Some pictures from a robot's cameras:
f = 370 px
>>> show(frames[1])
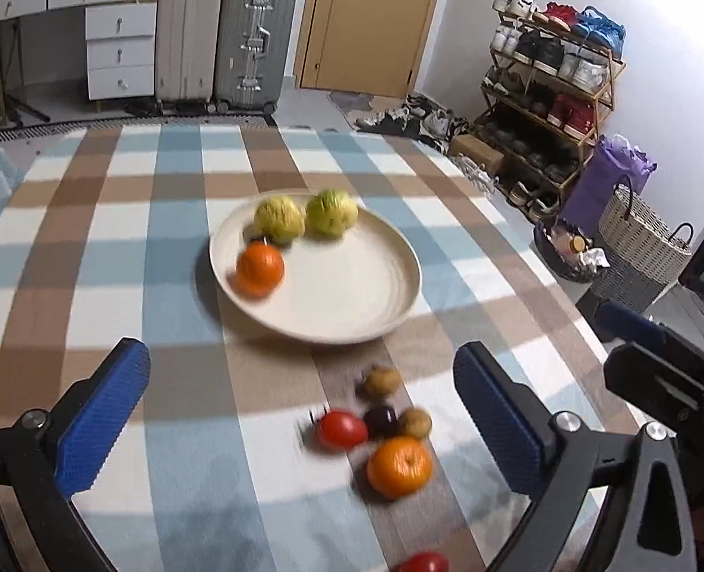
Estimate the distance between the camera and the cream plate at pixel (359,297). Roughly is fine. 34 cm
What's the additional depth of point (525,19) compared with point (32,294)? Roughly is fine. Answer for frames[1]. 101 cm
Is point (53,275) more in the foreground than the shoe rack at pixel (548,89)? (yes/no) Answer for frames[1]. yes
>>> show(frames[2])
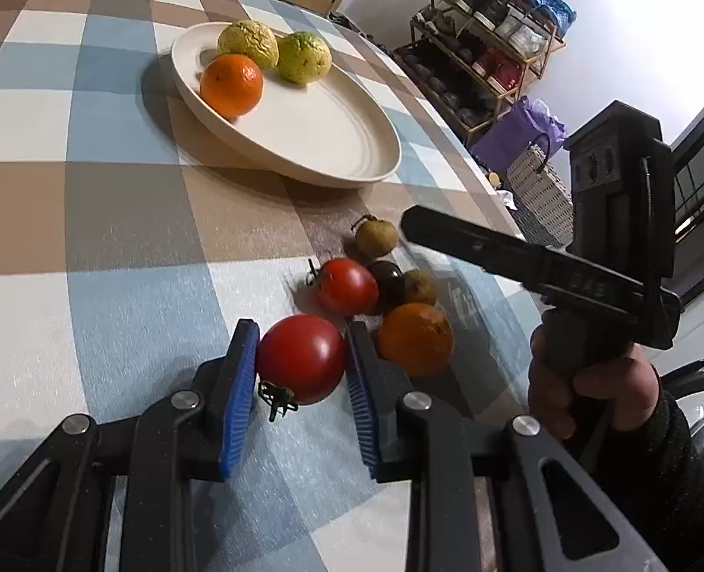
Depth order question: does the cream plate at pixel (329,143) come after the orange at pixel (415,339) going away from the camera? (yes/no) yes
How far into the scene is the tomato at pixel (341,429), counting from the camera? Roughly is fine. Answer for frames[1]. 22 cm
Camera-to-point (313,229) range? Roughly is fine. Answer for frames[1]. 39 cm
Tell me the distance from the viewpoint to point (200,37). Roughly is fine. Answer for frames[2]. 22 cm
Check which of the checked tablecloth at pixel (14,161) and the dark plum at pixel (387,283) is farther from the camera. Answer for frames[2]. the dark plum
